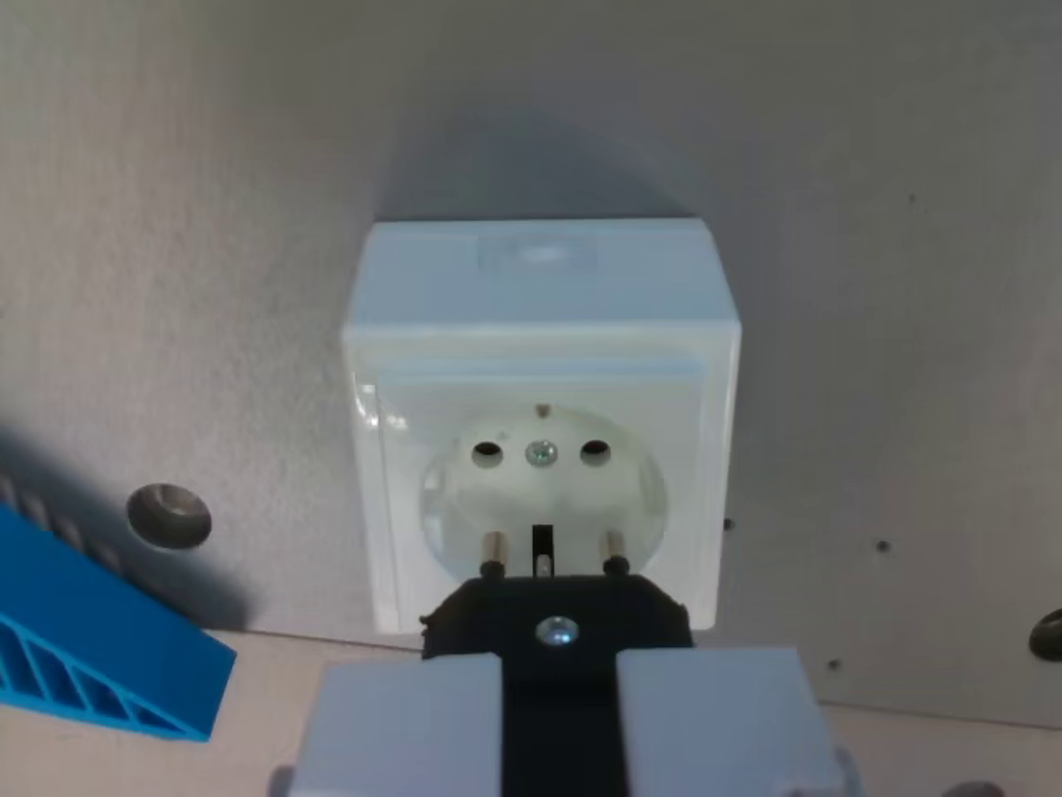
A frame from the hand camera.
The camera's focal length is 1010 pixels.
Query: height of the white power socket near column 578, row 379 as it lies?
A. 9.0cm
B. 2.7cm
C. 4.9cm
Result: C
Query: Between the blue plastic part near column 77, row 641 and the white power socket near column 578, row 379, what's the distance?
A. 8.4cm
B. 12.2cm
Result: B
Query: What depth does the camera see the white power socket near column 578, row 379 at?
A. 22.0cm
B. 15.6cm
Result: B
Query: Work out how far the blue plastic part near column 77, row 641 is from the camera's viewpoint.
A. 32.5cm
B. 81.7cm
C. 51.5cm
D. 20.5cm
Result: D
